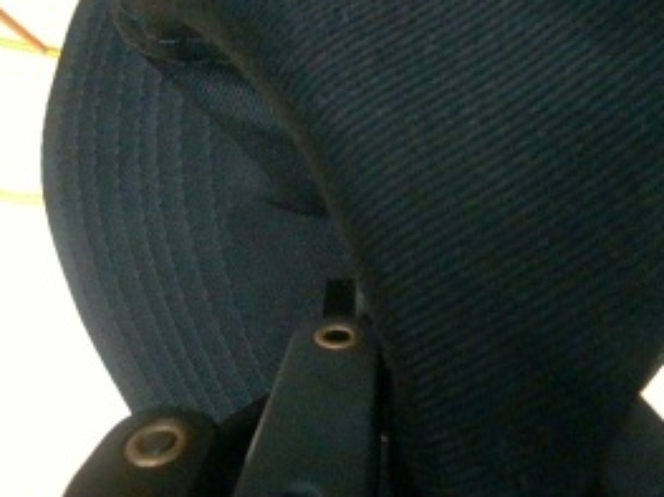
Prompt: What's the distance from my viewpoint to pixel (x=87, y=412)? Give it in centimetres.
Response: 27.8 centimetres

Prompt: What depth does the camera see pixel (x=54, y=475) at? Give it in centimetres.
Response: 27.7 centimetres

Prompt: How far is pixel (x=82, y=379) from where the picture was taken? Give it in centimetres.
Response: 27.8 centimetres

Prompt: How far away from the viewer does pixel (x=8, y=485) sit? Give it in centimetres.
Response: 27.6 centimetres

Prompt: Using depth, how far is pixel (x=54, y=475) from pixel (x=69, y=422)? Give it in centimetres.
Response: 2.6 centimetres

Prompt: Estimate depth: pixel (x=3, y=309). Give it in centimetres.
Response: 28.0 centimetres

Prompt: For this image, determine the depth of pixel (x=77, y=427). Give it in centimetres.
Response: 27.7 centimetres

